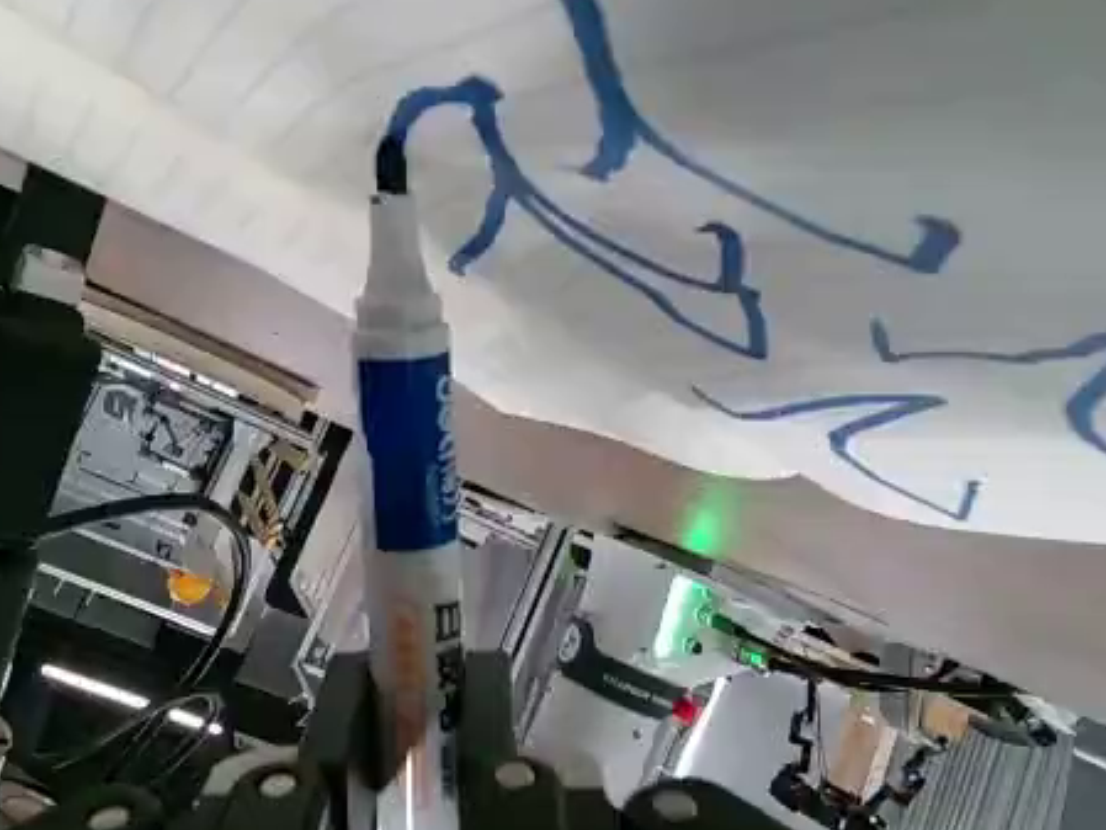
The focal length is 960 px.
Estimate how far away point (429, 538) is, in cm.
12.7
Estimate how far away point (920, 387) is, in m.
0.136
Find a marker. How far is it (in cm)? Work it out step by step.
Location: (402, 333)
Edges: (368, 540), (457, 536)
Apparent size = √((457 - 368)² + (540 - 536)²) = 89 px
True size ≈ 1.2 cm
Distance = focal length · true size / apparent size = 960 · 1.2 / 89 = 12.9 cm
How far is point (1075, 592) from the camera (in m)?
0.262
